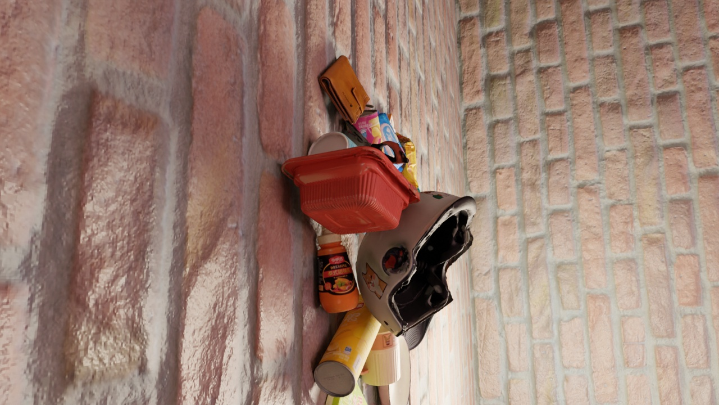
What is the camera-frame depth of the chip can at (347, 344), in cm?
90.1
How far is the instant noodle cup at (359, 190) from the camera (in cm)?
77.4
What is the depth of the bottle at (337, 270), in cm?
86.0
